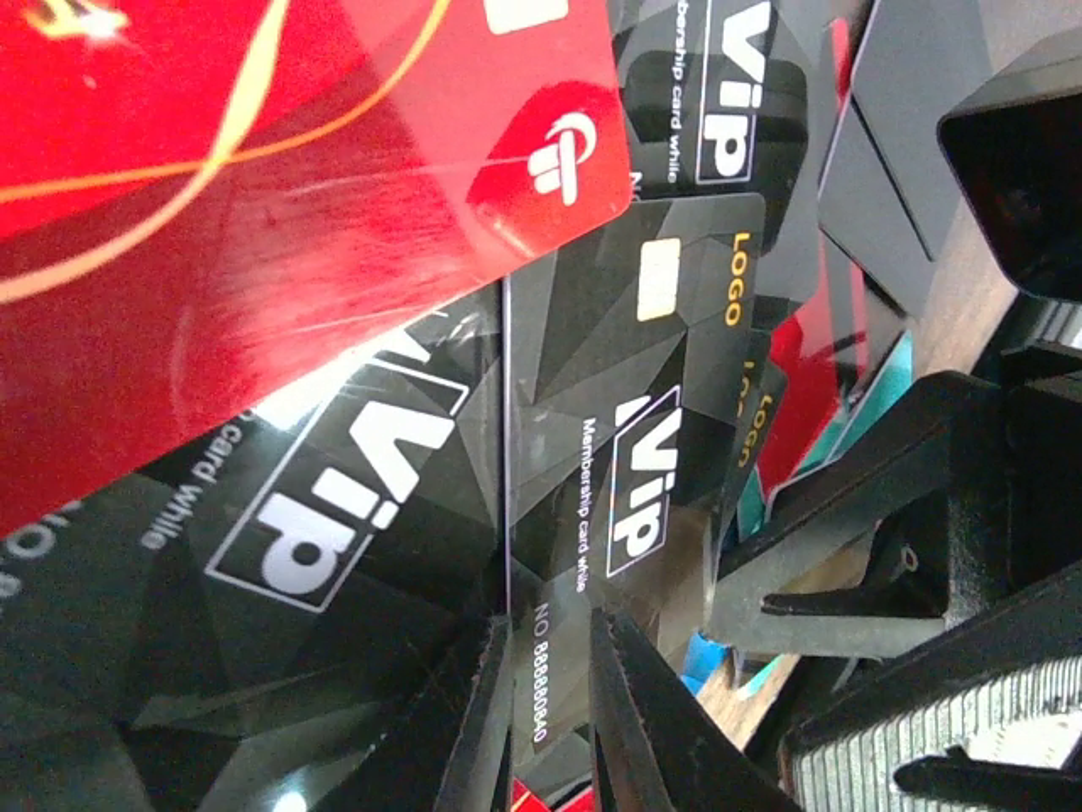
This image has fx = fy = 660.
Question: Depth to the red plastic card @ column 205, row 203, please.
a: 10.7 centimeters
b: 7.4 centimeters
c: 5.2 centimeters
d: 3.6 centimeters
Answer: c

